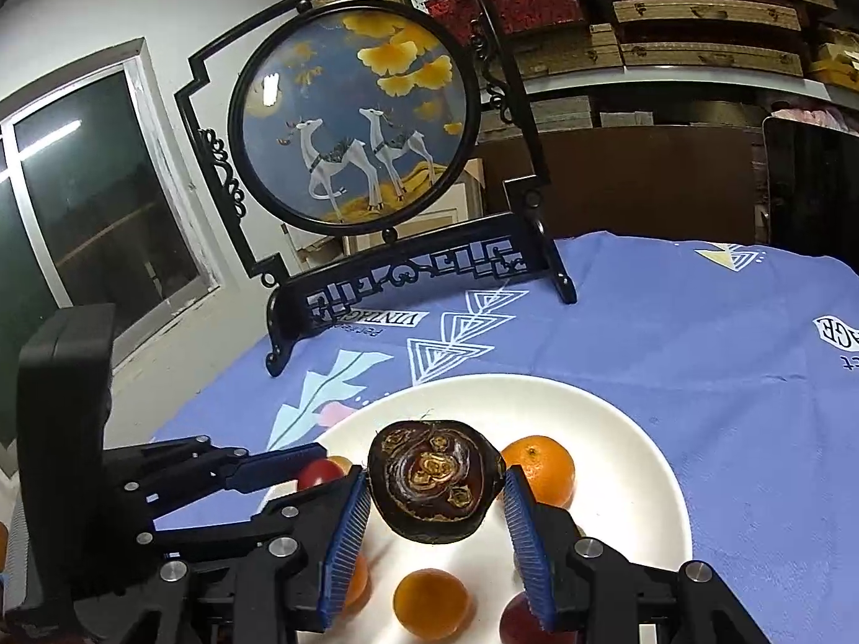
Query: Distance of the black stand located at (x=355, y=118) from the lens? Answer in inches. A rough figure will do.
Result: around 14 inches
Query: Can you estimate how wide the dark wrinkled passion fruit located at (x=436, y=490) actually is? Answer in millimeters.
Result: around 40 millimeters
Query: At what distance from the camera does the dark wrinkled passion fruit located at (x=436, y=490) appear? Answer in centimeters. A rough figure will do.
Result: around 11 centimeters
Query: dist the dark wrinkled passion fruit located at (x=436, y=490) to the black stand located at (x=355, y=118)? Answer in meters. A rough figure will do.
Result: around 0.42 meters
